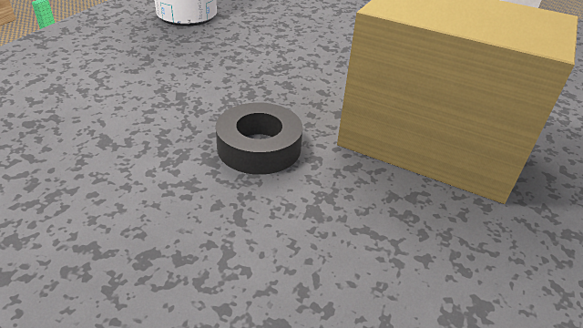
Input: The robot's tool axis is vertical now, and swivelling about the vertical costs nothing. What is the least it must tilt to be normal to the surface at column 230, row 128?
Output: 0 deg.
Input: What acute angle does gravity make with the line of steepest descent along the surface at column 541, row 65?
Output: 0 deg.
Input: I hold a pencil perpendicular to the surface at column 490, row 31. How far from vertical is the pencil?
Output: 0 deg.
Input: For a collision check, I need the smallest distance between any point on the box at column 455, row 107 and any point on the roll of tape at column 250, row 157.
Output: 27 millimetres.
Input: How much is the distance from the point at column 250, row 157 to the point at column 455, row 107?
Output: 130 millimetres.
